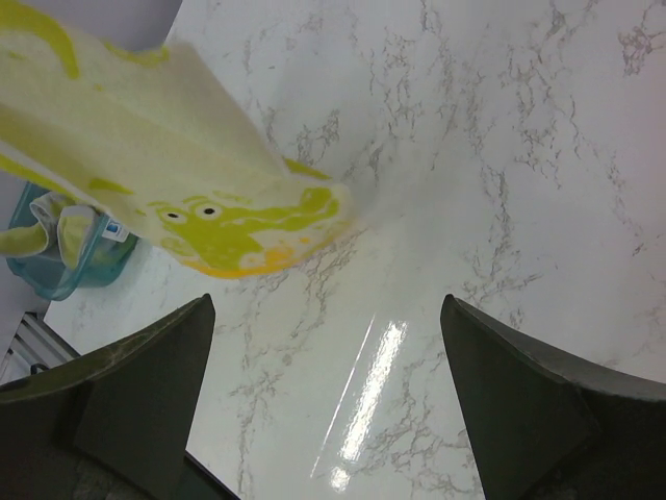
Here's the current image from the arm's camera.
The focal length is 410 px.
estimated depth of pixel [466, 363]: 124 mm
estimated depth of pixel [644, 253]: 343 mm
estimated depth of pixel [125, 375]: 87 mm
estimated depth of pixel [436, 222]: 434 mm
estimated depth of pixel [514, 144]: 414 mm
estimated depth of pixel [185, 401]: 122 mm
